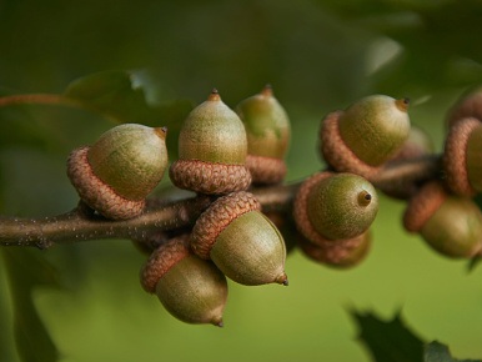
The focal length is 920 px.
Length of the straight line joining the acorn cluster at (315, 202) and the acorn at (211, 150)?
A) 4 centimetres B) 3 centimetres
B)
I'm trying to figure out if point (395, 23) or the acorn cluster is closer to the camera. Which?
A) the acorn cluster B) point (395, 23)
A)
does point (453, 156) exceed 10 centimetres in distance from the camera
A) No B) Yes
B)
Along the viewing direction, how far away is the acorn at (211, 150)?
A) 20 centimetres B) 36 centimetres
A)
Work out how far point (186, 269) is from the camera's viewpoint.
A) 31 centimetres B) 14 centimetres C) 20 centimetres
C)
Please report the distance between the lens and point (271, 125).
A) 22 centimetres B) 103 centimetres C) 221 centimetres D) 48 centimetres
A)
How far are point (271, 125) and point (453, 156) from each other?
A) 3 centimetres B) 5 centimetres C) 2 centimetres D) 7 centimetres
B)
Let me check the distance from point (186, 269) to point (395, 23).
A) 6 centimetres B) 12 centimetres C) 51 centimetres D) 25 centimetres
B)
